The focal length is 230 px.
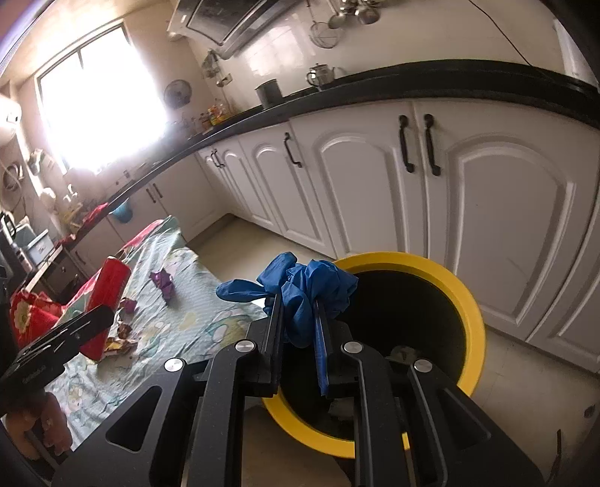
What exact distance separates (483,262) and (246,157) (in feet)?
3.23

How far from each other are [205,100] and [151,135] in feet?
2.08

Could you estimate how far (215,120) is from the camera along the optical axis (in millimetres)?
1679

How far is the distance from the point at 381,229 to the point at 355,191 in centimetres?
13.3

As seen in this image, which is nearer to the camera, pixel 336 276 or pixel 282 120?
pixel 336 276

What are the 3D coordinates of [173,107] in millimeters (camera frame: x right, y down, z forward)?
(-1197, -1328, 1665)

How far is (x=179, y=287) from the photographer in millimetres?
353

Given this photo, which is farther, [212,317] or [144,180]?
[144,180]

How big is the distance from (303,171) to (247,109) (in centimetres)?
133.7

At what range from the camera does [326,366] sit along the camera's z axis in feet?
0.24

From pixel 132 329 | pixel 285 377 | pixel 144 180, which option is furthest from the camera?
pixel 144 180

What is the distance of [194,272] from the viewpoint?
369 mm

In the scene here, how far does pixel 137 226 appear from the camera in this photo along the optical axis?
138.1 cm

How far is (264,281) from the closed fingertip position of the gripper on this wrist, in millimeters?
27

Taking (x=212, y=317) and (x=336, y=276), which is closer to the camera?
(x=336, y=276)

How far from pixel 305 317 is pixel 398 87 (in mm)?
424

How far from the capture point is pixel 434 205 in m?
0.44

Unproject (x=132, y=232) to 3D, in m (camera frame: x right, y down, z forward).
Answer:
(-1.213, -0.100, 1.363)

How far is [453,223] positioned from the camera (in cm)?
42.9

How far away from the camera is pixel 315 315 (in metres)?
0.11

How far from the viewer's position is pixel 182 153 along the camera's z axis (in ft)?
4.78

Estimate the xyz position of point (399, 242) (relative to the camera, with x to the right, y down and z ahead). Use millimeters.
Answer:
(287, -10, 612)

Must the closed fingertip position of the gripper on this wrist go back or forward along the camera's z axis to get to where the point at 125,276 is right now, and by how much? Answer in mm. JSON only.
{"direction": "forward", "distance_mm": 20}

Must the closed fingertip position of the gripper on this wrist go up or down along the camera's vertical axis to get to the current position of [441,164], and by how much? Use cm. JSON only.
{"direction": "up", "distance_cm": 19.8}

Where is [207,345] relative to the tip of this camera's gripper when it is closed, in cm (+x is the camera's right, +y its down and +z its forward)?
(-10.8, 8.1, 10.9)

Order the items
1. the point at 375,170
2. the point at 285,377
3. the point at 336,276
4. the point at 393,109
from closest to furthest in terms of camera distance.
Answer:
the point at 336,276
the point at 285,377
the point at 393,109
the point at 375,170

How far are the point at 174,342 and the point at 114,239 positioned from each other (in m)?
1.58
